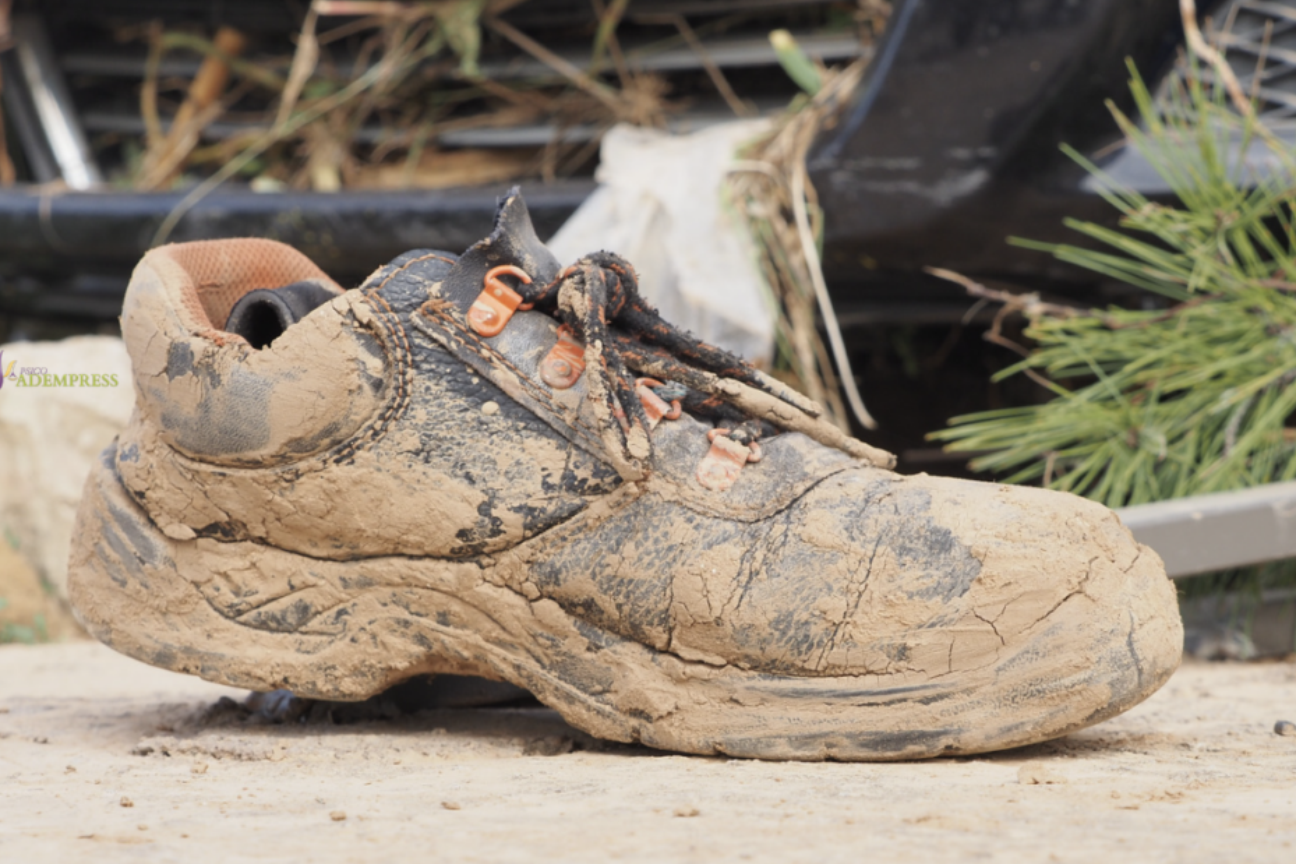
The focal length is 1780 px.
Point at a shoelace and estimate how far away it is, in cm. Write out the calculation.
Location: (668, 363)
Endpoints: (514, 288), (890, 466)
Span in pixels = √((890 - 514)² + (466 - 288)²) = 416 px
True span ≈ 10.5 cm
Depth = focal length × true span / span in pixels = 1780 × 10.5 / 416 = 44.9 cm
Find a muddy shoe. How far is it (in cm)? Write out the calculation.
Location: (575, 519)
Endpoints: (130, 429), (1178, 655)
Span in pixels = √((1178 - 130)² + (655 - 429)²) = 1072 px
True span ≈ 26.2 cm
Depth = focal length × true span / span in pixels = 1780 × 26.2 / 1072 = 43.5 cm
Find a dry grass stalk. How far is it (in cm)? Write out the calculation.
Location: (797, 246)
Endpoints: (788, 113), (840, 427)
Span in pixels = √((840 - 788)² + (427 - 113)²) = 318 px
True span ≈ 11.7 cm
Depth = focal length × true span / span in pixels = 1780 × 11.7 / 318 = 65.5 cm
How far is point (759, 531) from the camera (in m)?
0.43
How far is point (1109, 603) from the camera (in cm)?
41.3
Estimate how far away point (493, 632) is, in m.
0.45
